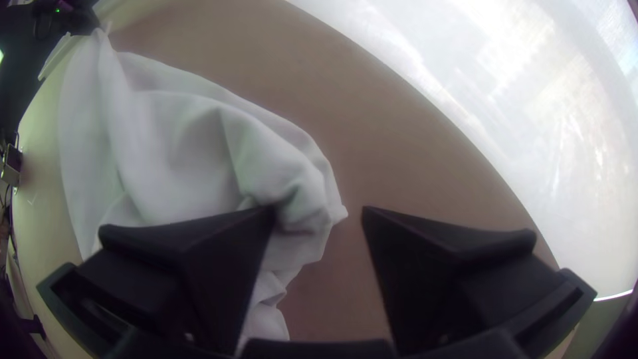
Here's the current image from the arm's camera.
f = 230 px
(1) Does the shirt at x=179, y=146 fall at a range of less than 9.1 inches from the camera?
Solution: yes
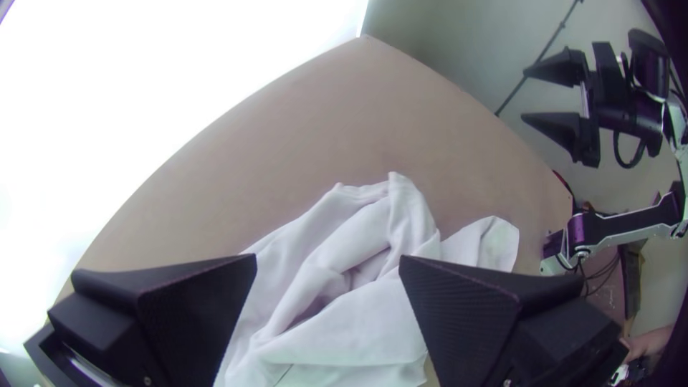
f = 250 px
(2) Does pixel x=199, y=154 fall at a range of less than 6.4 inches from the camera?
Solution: no
